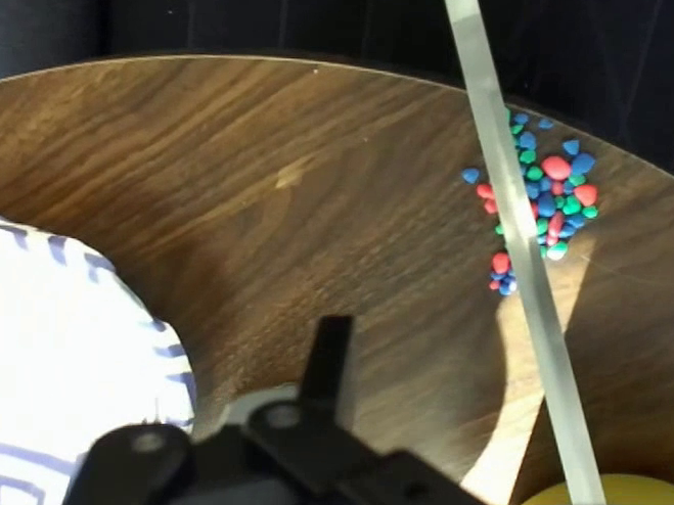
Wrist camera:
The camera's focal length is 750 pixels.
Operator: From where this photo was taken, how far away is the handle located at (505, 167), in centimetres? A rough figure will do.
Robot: 28 cm
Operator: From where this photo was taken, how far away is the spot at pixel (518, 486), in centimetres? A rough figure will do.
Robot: 36 cm
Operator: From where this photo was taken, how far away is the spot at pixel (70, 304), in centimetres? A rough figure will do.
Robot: 33 cm
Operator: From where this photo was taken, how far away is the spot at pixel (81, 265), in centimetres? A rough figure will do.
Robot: 30 cm
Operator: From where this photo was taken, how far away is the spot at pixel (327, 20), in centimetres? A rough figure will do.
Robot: 129 cm
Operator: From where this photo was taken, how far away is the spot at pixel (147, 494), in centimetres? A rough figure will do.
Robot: 10 cm
